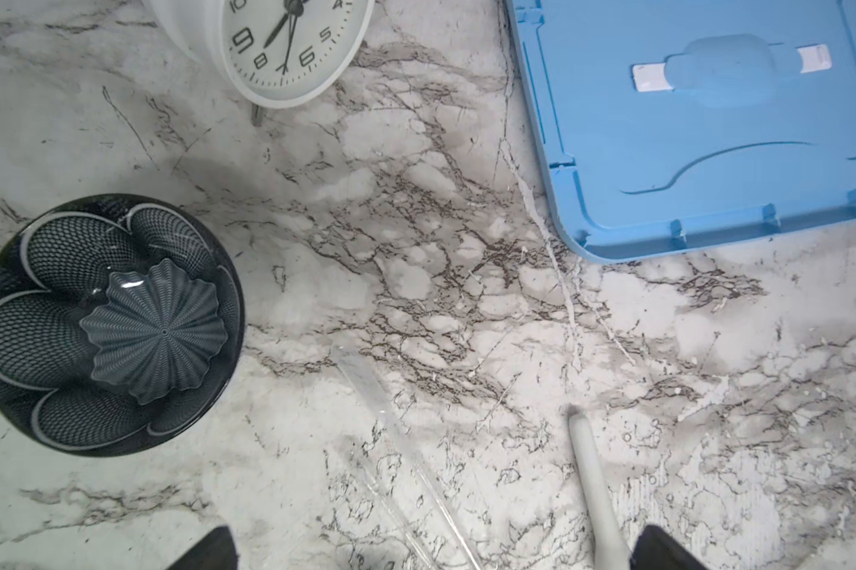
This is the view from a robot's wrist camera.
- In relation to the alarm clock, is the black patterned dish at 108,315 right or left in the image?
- left
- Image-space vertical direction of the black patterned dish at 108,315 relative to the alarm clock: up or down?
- down
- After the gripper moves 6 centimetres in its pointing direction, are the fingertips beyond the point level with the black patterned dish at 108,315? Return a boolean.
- false
